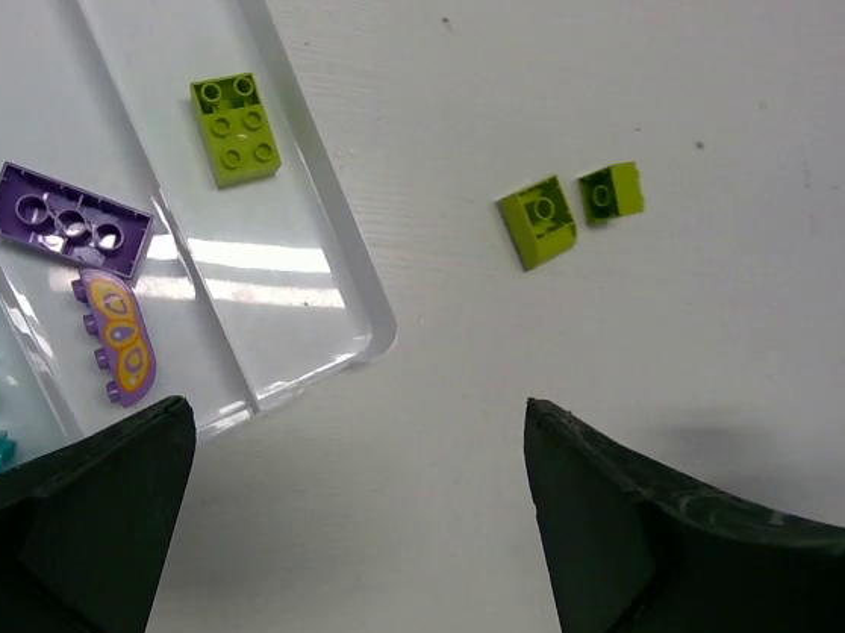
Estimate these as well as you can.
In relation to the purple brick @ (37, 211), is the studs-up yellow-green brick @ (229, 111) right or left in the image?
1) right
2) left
1) right
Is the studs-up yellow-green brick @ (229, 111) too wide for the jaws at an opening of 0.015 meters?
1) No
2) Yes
2) Yes
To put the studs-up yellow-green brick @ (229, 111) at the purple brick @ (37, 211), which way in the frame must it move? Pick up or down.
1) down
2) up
1) down
